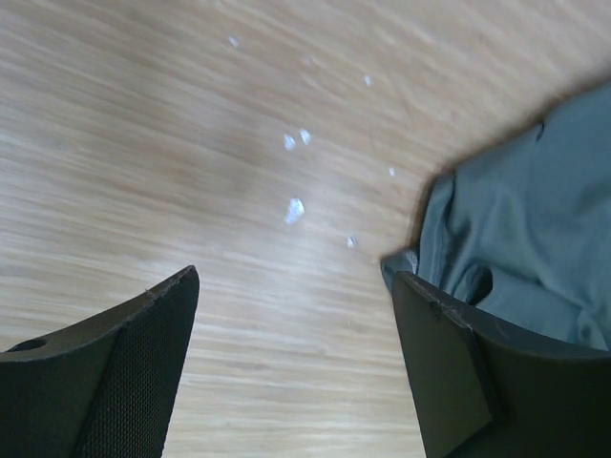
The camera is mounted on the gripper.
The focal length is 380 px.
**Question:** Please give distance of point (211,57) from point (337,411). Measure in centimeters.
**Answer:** I'd say 26.0cm.

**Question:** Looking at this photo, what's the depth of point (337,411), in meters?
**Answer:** Depth: 0.290m.

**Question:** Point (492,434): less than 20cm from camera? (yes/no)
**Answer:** yes

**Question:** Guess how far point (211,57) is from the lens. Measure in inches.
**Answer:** Estimated at 7.5in.

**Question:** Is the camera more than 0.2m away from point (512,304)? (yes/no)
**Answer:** yes

